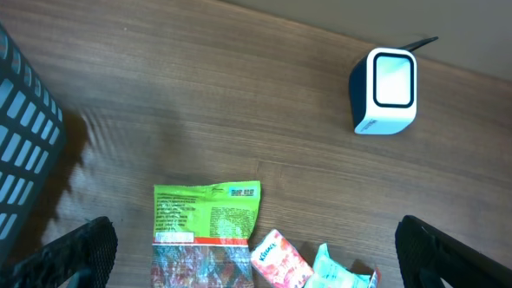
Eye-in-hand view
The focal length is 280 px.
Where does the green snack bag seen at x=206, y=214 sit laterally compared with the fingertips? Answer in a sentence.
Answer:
Lining my fingers up with the green snack bag seen at x=206, y=214 takes a sideways move of 0.066m left.
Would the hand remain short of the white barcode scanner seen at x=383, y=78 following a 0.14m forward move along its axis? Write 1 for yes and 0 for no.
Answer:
1
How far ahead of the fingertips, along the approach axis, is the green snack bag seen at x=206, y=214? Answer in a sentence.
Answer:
Along the tool axis, the green snack bag seen at x=206, y=214 sits beyond the tool tip by 0.209m.
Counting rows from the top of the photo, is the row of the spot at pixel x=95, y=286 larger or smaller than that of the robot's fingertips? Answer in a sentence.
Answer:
The row number is larger for the spot at pixel x=95, y=286.
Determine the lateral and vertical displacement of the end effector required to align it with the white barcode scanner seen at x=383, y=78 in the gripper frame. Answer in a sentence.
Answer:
To line the gripper up with the white barcode scanner seen at x=383, y=78 in its own frame, it should move 0.192m right and 0.043m down.
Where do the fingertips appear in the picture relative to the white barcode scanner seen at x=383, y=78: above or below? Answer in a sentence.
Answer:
In the picture, the fingertips are below the white barcode scanner seen at x=383, y=78.
